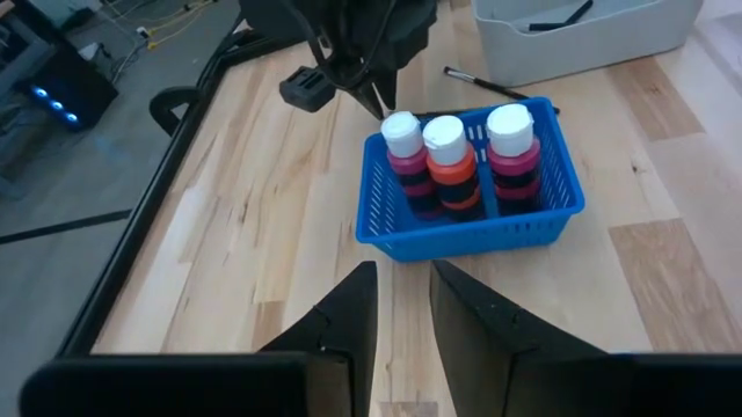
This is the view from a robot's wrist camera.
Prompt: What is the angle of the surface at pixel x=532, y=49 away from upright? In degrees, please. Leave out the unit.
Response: 7

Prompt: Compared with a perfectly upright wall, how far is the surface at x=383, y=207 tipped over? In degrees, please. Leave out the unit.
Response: 12

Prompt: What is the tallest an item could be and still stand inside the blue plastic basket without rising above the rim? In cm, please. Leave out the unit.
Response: 5.6

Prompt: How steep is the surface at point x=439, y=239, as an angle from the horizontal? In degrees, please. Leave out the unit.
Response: 80

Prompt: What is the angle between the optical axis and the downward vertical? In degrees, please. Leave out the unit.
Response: 42

